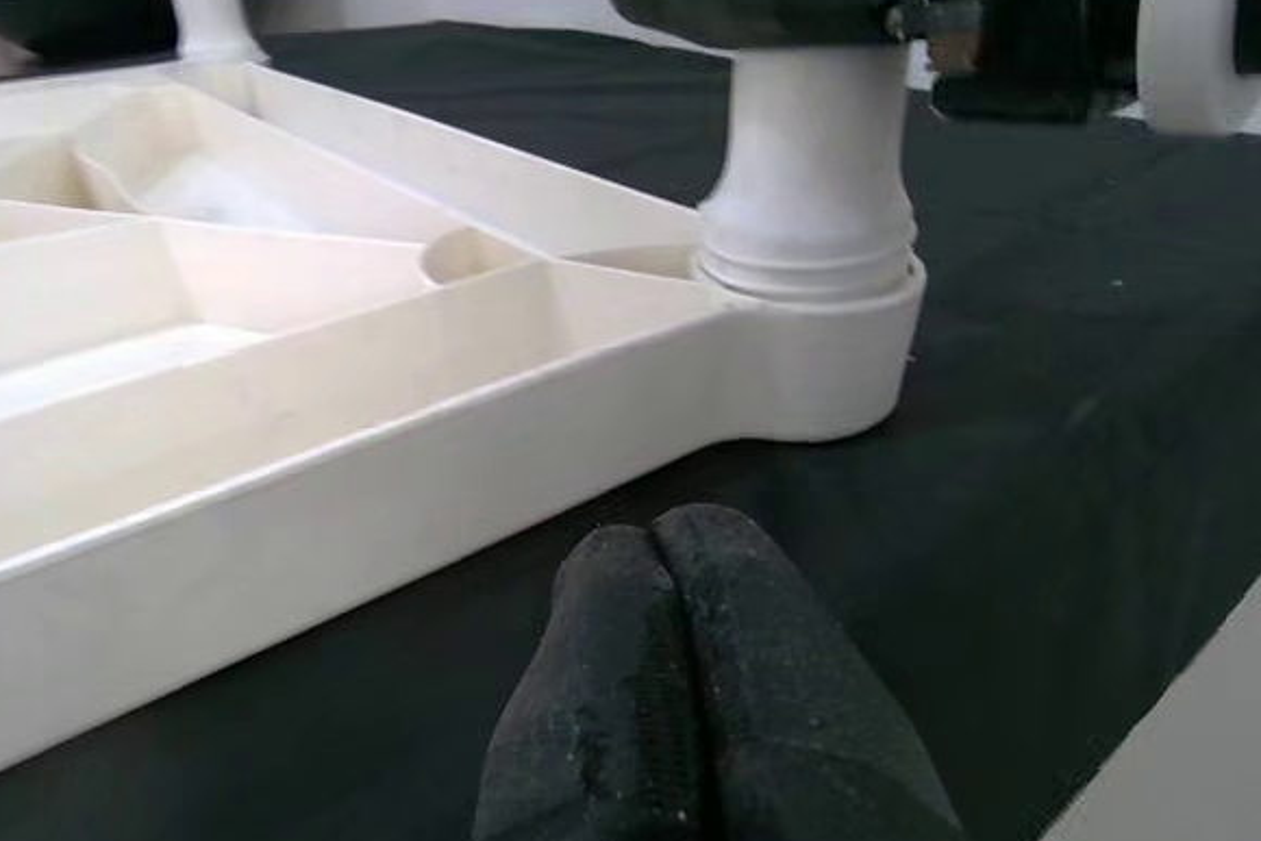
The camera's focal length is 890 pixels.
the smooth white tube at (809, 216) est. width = 3.7 centimetres
